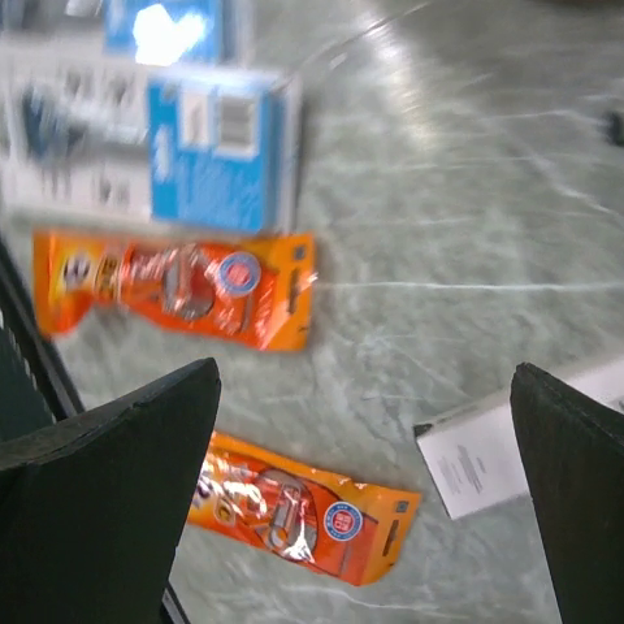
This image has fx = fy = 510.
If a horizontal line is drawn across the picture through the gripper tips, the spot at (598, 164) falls above it.
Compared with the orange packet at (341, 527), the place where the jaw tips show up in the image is higher.
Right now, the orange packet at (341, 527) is 21.8 centimeters from the gripper tips.
